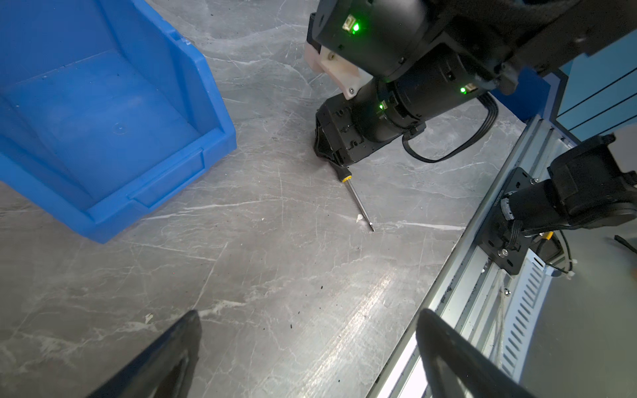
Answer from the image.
shallower of the bin seen at (207, 103) and the surface at (545, 28) = the surface at (545, 28)
depth reading for the surface at (471, 327) = 10.9 inches
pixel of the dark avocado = no dark avocado in this image
the surface at (119, 376) camera depth = 2.4 inches
small white fleck position in the image = (359, 217)
